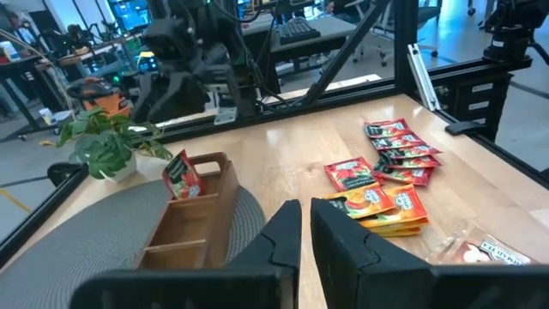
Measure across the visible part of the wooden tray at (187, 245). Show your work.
Physical size: about 9.0 cm
Edges: (168, 203), (228, 235)
Size in pixels = sqrt((228 - 168)^2 + (235 - 203)^2) = 68 px
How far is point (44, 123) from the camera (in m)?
4.03
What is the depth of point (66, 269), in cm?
36.9
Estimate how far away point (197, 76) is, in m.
0.36
